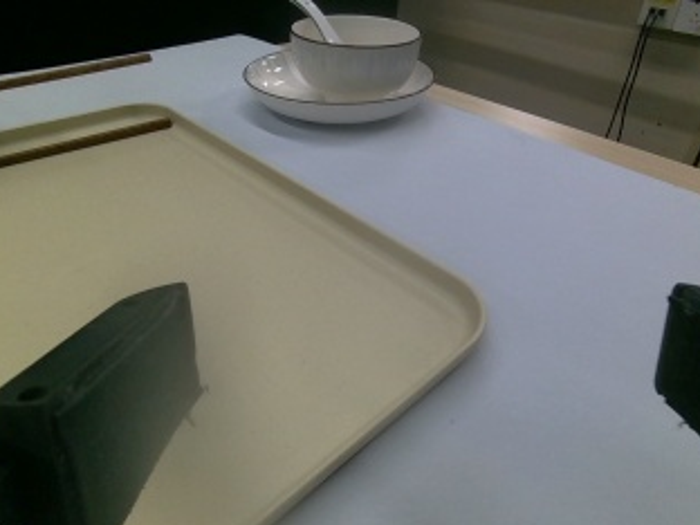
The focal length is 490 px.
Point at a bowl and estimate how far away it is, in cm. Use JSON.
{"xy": [357, 68], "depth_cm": 41.0}
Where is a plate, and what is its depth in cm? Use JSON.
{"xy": [364, 111], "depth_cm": 41.3}
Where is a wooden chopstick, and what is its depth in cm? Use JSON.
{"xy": [34, 153], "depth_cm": 36.5}
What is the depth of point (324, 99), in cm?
43.6
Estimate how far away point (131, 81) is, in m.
0.53
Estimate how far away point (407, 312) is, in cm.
25.2
